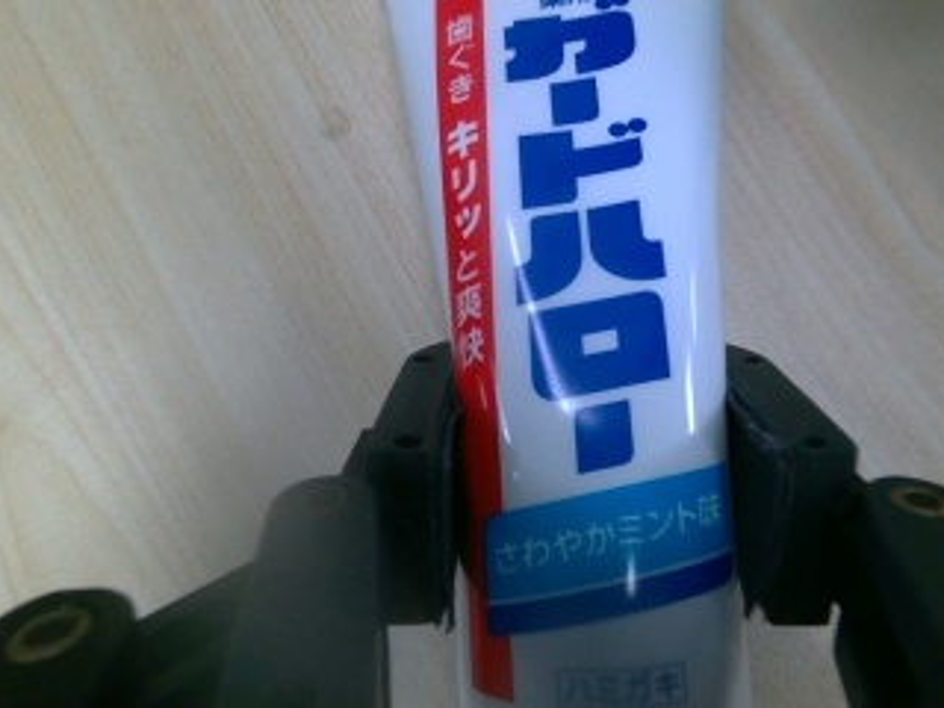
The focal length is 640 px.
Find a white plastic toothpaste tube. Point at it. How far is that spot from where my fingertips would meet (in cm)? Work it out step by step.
Where the fingertips would meet: pixel (574, 402), depth: about 11.2 cm
White plastic toothpaste tube: pixel (561, 87), depth: about 8.5 cm
Forward = object depth - fingertip depth = 8.5 - 11.2 = -2.7 cm
Right of the fingertips: about -0.4 cm
Down from the fingertips: about -4.4 cm
Total distance = sqrt(forward^2 + right^2 + down^2) = sqrt((-2.7)^2 + (-0.4)^2 + (-4.4)^2) = 5.2 cm
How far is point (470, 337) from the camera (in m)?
0.085
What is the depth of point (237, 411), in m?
0.116
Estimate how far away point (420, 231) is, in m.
0.117
